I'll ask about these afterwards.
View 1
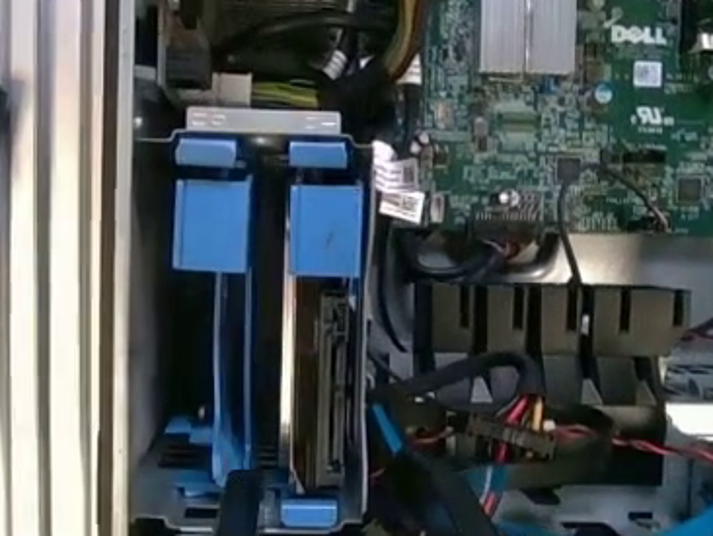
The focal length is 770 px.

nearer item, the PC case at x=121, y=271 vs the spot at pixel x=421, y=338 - the PC case at x=121, y=271
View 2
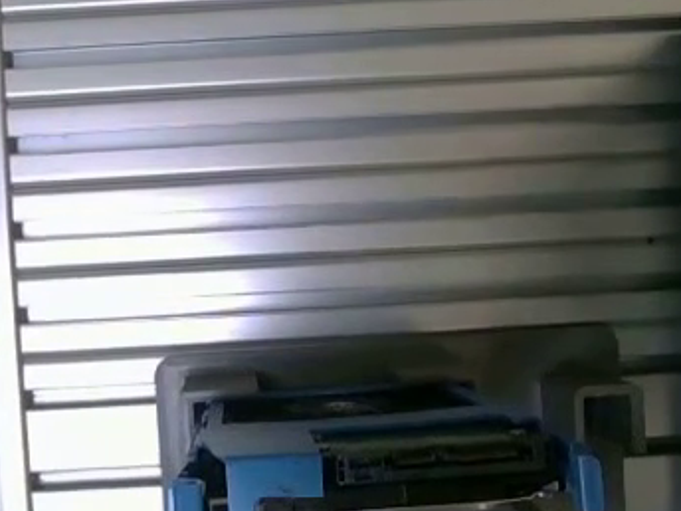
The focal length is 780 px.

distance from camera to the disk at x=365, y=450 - 22.0 cm
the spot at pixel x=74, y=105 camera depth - 35.3 cm
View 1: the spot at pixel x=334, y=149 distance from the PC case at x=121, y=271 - 6.8 cm
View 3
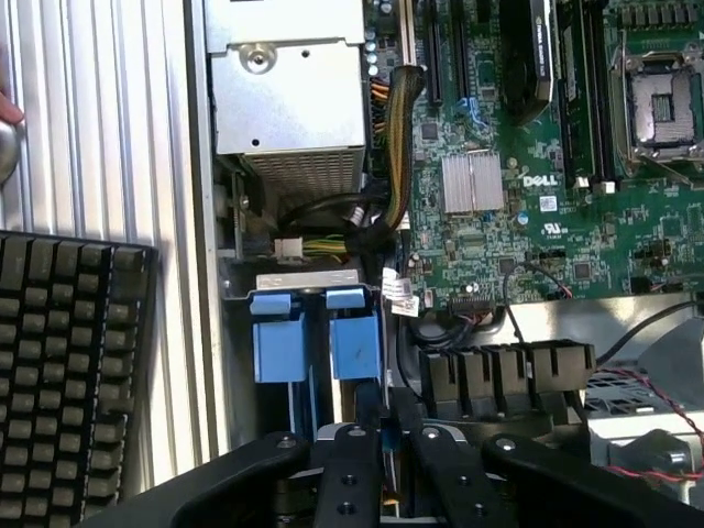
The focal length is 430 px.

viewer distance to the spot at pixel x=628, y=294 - 33.2 cm
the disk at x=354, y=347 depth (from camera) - 19.0 cm
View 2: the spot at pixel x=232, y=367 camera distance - 35.6 cm
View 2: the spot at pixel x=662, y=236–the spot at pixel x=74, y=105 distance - 28.2 cm
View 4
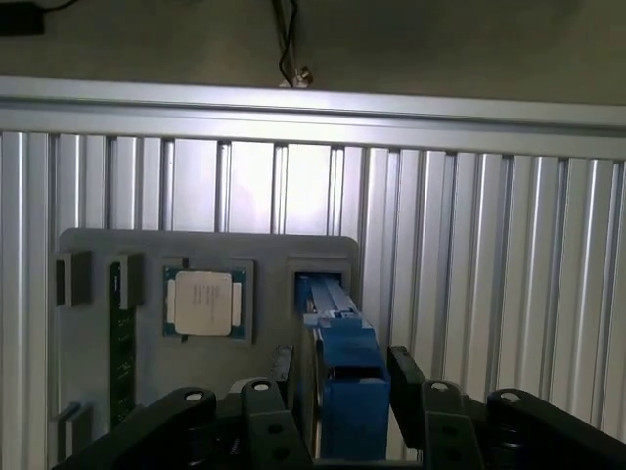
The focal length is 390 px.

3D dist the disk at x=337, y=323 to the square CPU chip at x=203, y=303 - 14.5 cm
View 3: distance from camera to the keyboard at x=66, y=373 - 31.3 cm
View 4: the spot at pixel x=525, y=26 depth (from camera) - 107.4 cm
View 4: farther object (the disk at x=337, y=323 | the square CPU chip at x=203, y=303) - the square CPU chip
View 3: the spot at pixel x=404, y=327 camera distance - 33.2 cm
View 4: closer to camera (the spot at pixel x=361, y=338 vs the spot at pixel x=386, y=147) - the spot at pixel x=361, y=338
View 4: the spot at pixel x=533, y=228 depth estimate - 27.2 cm
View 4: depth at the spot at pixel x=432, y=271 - 27.2 cm
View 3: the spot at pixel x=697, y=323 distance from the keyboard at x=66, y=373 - 42.1 cm
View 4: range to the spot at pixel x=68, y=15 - 106.5 cm
